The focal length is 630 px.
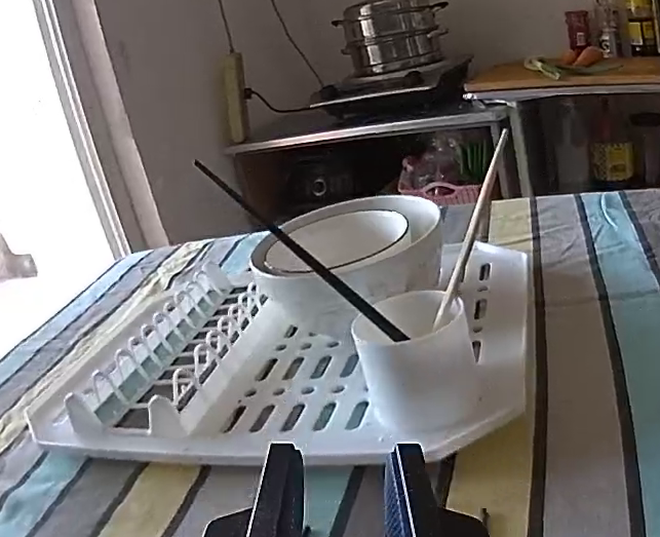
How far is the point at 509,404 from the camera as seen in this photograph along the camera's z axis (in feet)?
1.135

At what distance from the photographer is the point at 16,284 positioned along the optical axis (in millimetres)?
3368

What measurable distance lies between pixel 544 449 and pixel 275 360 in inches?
9.19

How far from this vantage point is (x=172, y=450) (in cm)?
39.7

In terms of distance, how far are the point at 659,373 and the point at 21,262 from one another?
138.25 inches

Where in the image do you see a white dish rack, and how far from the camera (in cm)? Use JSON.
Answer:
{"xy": [181, 414], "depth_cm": 41.6}

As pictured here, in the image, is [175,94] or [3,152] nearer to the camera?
[175,94]

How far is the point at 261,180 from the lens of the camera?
171.4cm

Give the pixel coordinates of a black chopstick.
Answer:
(301, 253)

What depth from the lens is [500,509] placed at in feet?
0.983

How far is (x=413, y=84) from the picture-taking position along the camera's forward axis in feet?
4.464

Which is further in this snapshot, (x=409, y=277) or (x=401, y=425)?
(x=409, y=277)

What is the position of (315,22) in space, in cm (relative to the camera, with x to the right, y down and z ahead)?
(-4.6, -76.5, 186.0)

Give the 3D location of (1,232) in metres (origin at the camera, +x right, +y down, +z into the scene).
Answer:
(-1.849, -0.223, 3.226)

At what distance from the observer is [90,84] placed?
1360mm

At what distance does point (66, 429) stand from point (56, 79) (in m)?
1.157

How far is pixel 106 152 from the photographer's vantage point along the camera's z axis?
1.414m

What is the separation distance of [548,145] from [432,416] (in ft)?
4.401

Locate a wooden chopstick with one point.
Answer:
(468,248)

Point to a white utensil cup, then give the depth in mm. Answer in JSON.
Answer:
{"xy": [412, 353], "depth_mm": 339}
